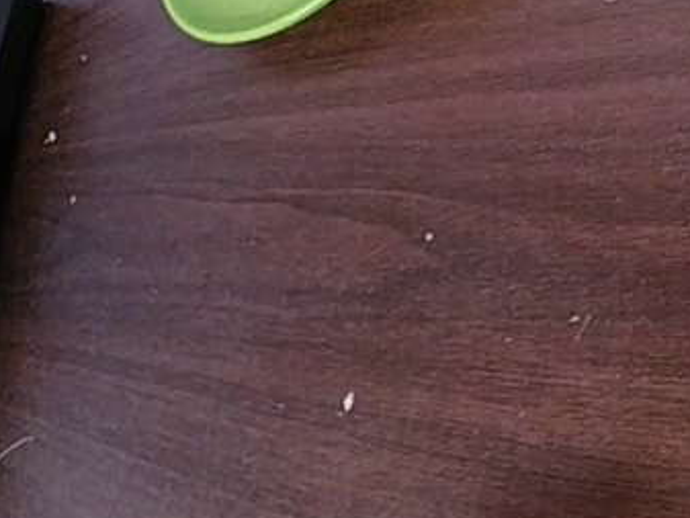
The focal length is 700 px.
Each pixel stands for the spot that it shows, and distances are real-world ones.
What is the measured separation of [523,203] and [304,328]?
81 millimetres

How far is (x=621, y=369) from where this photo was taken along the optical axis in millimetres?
154

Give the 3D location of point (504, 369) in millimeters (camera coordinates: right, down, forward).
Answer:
(41, 28, 174)

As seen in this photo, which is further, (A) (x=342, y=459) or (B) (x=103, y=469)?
(B) (x=103, y=469)

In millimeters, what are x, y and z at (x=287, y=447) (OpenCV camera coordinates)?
(-17, 59, 213)

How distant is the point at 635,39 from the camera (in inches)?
6.48

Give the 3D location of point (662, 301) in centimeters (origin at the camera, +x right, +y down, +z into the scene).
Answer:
(7.4, 0.9, 15.1)

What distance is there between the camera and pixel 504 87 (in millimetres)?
187

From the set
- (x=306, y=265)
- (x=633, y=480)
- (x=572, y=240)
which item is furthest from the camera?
(x=306, y=265)

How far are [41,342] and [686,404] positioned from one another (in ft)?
0.968

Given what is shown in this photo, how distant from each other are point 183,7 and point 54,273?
0.496 feet

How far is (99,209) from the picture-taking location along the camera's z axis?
0.311 meters

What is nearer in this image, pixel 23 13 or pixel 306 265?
pixel 306 265

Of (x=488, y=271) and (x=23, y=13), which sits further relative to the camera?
(x=23, y=13)

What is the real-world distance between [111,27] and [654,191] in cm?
28.5

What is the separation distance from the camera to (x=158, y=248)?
0.901 feet

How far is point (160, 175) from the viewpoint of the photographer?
0.926 feet

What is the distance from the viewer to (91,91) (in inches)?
13.34

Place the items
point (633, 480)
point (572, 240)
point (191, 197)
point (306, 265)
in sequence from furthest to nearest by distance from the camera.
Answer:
1. point (191, 197)
2. point (306, 265)
3. point (572, 240)
4. point (633, 480)

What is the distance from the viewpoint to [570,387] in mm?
162

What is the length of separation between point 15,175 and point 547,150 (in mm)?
327

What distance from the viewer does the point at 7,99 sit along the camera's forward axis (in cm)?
37.9

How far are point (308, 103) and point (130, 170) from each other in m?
0.106
